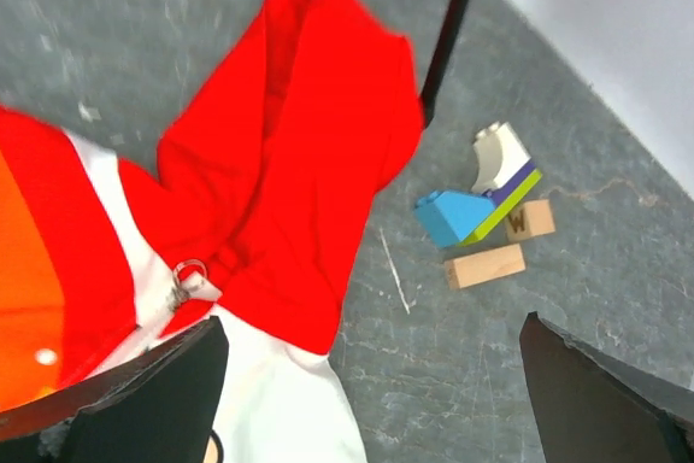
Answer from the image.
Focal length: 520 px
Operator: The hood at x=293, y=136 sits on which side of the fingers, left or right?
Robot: Left
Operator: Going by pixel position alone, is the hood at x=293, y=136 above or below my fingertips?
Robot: Above
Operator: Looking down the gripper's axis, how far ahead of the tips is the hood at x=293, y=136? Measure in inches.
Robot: ~7.9 inches
